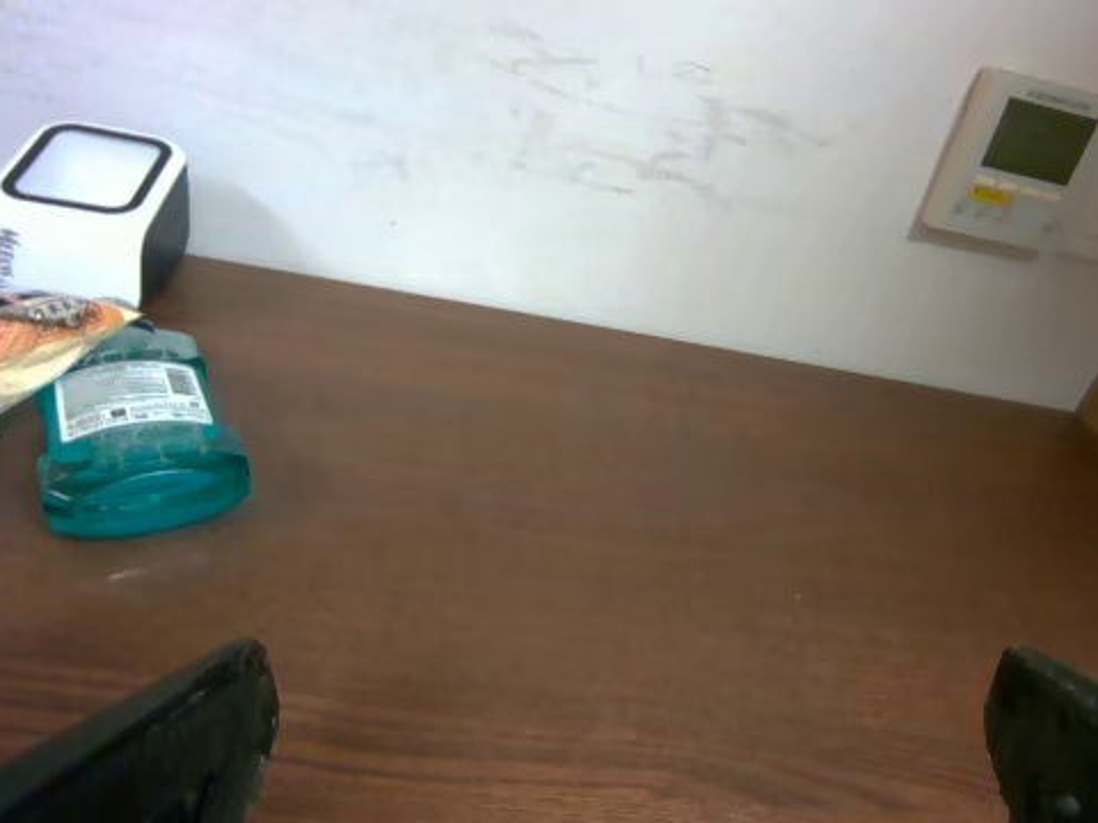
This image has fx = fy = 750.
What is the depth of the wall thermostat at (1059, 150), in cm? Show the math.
Physical size ≈ 12.8 cm
Endpoints: (1034, 248), (1076, 89)
Size in the image = √((1076 − 1034)² + (248 − 89)²) = 164 px
Depth = focal length × physical size / size in the image = 750 × 12.8 / 164 = 58.5 cm
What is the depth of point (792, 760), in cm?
29.7
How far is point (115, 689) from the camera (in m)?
0.26
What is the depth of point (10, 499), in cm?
32.0
